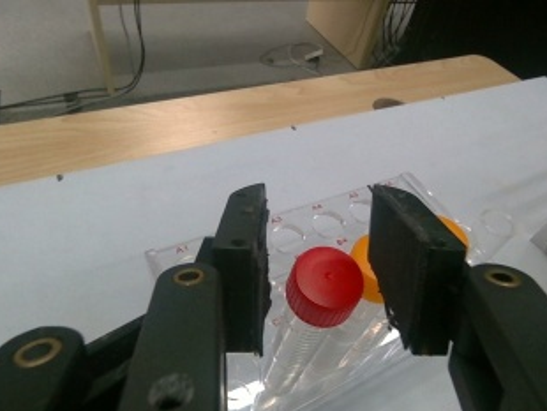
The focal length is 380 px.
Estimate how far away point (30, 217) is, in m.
0.26
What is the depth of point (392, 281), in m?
0.09
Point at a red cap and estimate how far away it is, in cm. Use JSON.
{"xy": [325, 279], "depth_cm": 10.5}
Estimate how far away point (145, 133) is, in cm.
35.7
